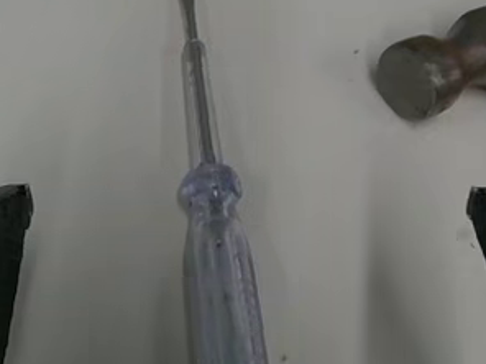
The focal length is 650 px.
what is distance between the spot at pixel [406, 200] and the spot at pixel [193, 12]
Answer in inches. No need to be exact. 3
From where the camera sits, does the spot at pixel [403, 72] lie nearer than the spot at pixel [364, 271]? Answer yes or no. No.
Report the depth value at the spot at pixel [444, 120]. Answer in inches. No need to be exact. 6
What's the range from the camera to the spot at pixel [161, 53], in inches? No need to be exact. 6
